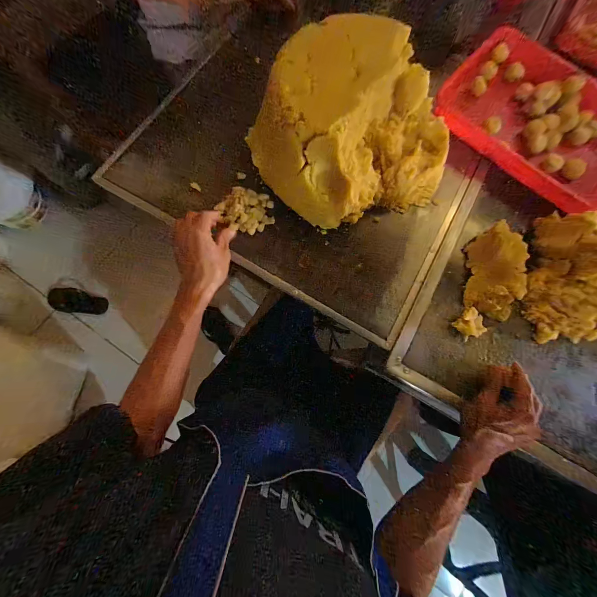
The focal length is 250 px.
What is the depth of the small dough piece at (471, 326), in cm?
43.7
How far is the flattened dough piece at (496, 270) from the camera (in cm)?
44.9
